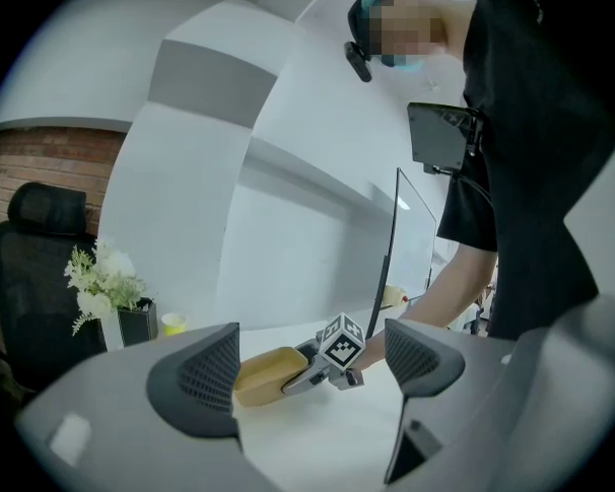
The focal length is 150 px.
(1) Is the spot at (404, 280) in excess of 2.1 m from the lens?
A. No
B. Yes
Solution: A
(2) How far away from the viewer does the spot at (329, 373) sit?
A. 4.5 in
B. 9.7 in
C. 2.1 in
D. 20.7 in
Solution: B
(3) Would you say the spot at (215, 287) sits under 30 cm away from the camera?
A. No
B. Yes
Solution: A
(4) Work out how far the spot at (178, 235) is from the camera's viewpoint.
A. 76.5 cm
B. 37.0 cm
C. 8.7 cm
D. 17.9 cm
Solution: B
